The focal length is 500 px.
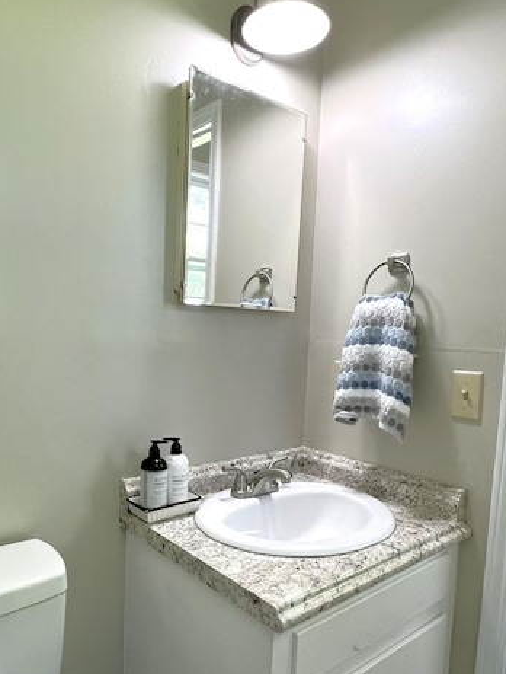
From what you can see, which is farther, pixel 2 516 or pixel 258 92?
pixel 258 92

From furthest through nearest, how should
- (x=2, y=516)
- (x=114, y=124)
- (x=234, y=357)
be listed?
(x=234, y=357) > (x=114, y=124) > (x=2, y=516)

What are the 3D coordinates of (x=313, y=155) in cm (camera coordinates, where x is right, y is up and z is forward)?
(17, 55, 161)

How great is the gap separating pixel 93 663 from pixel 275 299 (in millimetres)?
1071

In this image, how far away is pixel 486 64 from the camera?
127 cm

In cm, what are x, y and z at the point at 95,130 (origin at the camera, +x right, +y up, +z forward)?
(-36, 45, 111)

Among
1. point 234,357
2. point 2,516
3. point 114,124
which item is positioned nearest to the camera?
point 2,516

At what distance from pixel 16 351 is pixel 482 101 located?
120cm

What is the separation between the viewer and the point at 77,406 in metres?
1.08

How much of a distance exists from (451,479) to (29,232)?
1141mm

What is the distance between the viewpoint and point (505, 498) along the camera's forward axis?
116cm

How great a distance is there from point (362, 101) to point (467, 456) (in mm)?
1017

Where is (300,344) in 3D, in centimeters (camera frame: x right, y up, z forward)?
(14, -3, 158)

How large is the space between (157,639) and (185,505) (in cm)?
30

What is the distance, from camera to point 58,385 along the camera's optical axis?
1.05m

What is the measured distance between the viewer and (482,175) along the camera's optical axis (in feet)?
4.13

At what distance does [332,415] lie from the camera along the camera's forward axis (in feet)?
4.99

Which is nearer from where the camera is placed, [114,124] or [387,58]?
[114,124]

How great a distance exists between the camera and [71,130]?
1.08m

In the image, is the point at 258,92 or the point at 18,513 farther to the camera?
the point at 258,92

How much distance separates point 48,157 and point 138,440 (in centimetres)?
66

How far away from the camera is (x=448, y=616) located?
121cm

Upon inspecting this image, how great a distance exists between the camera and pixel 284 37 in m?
1.33
